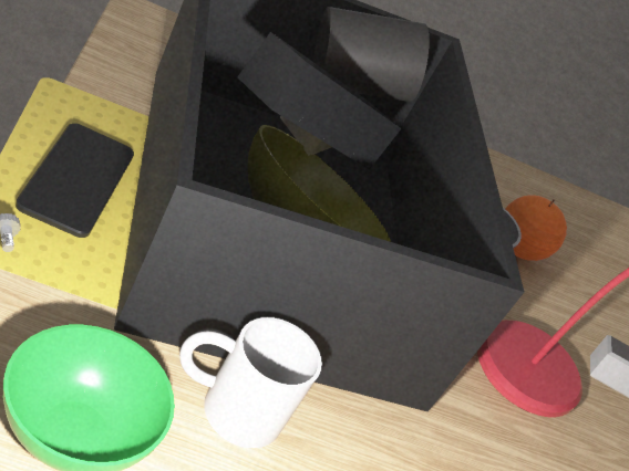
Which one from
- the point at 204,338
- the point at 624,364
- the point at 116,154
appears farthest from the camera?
the point at 116,154

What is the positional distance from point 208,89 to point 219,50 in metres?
0.053

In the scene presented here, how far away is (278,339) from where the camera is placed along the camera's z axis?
82.6 cm

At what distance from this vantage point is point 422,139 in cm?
111.1

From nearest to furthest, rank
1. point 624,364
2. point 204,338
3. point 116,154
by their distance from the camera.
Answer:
point 624,364 → point 204,338 → point 116,154

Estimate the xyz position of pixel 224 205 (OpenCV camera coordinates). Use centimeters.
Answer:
(-6.8, -2.3, 75.5)

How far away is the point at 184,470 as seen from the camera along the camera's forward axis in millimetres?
773

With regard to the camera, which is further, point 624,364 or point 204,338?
point 204,338

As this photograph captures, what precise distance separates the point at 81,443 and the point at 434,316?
30.5 cm

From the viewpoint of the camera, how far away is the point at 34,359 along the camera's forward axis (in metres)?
0.751

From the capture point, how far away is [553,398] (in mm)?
989

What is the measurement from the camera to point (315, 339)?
85.9 centimetres

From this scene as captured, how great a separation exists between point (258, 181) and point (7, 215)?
229mm

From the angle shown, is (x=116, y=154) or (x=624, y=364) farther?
(x=116, y=154)

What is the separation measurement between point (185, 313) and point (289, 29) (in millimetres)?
402

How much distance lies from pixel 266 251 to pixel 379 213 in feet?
1.146

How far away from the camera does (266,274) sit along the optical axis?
2.643 ft

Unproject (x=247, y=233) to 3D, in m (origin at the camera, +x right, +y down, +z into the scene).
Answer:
(-0.052, -0.001, 0.775)

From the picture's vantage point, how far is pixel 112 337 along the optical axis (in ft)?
2.540

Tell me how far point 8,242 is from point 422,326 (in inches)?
14.08

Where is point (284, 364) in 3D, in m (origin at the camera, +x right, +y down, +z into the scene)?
(-0.026, 0.108, 0.837)

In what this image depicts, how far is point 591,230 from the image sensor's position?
1290 mm
